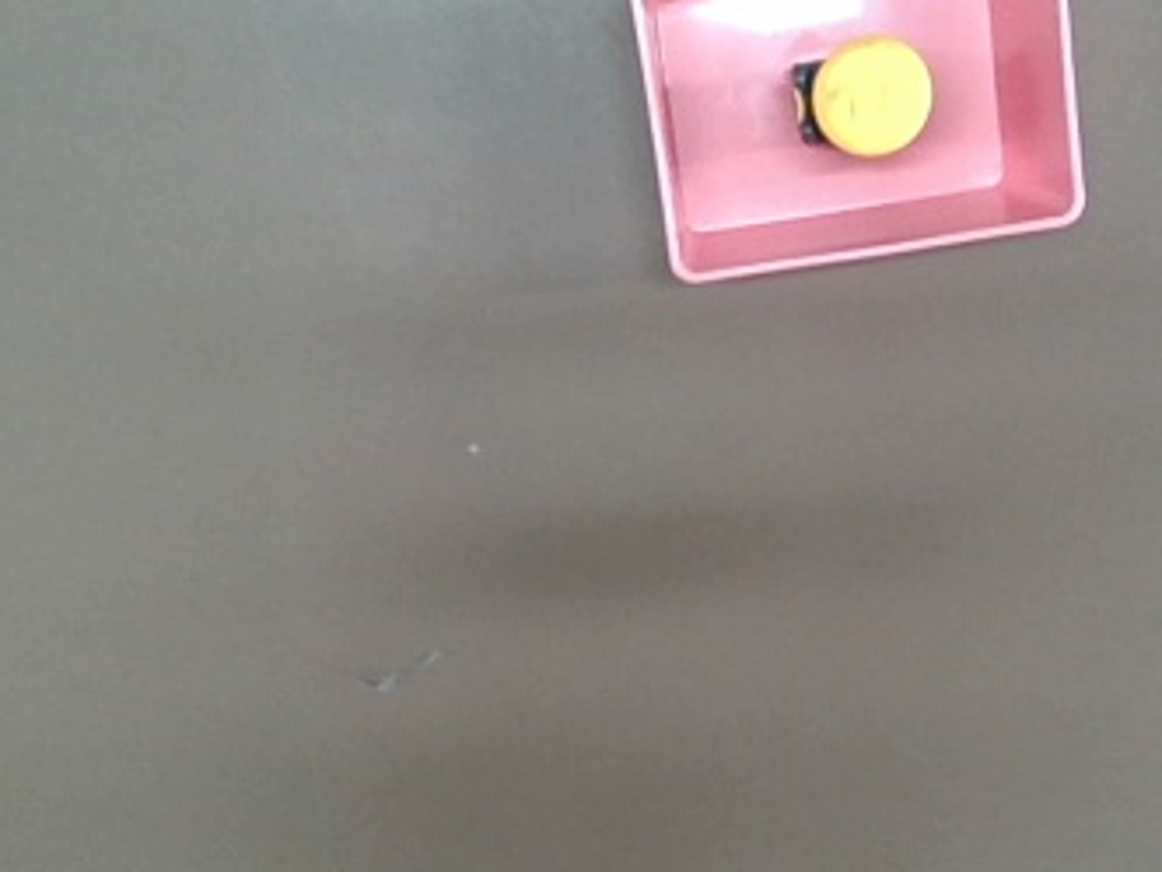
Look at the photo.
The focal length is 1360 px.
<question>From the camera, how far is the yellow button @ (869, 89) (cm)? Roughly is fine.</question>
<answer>That's 44 centimetres.</answer>
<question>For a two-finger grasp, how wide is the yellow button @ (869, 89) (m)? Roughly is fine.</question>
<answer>Probably around 0.04 metres.</answer>
